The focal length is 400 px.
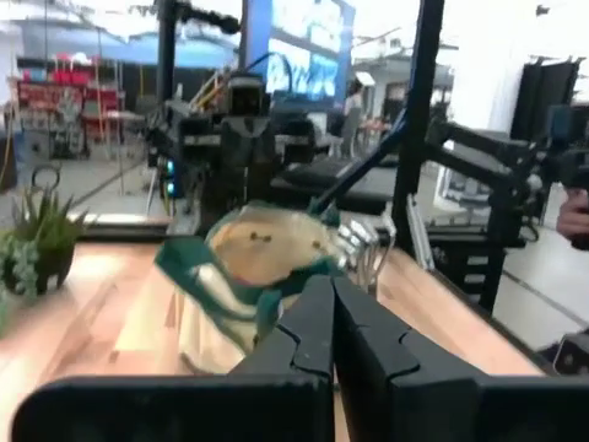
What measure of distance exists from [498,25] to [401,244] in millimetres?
3321

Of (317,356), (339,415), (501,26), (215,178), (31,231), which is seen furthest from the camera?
(501,26)

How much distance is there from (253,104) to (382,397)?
0.543 metres

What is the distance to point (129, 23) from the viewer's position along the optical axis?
4.088 m

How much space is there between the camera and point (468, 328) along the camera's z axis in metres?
0.496

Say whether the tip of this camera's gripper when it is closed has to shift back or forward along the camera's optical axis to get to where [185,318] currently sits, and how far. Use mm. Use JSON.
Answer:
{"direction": "forward", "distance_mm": 319}

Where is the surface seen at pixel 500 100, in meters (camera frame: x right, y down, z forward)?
(1.759, -1.033, 3.381)

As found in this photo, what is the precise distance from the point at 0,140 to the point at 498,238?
172.80 inches

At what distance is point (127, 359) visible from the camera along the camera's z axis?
392 mm

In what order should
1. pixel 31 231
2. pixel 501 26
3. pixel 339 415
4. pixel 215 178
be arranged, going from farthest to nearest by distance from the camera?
1. pixel 501 26
2. pixel 215 178
3. pixel 31 231
4. pixel 339 415

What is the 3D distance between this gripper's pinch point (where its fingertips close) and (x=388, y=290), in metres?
0.503

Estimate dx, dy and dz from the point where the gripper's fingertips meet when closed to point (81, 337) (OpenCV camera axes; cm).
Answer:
(-23.7, 10.4, 31.1)

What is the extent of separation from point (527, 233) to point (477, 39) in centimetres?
312.4

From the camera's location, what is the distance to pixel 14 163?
12.699 feet

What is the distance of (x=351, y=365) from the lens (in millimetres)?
80

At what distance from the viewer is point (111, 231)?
0.719 m

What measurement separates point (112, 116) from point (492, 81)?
12.502 feet

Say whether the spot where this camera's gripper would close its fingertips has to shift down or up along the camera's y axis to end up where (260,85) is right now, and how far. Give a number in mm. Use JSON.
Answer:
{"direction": "up", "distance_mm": 213}

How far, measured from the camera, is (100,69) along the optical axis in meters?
4.204

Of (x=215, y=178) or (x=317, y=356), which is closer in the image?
(x=317, y=356)

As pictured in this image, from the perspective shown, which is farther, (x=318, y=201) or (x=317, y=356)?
(x=318, y=201)

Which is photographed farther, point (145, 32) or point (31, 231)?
point (145, 32)

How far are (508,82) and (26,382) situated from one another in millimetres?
3848

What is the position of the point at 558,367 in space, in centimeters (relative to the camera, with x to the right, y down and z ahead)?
(26.7, 14.8, 39.5)

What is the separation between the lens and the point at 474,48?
337.2 cm

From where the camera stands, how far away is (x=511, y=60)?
3257mm

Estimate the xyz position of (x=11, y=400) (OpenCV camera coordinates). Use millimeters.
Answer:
(-236, 150, 327)
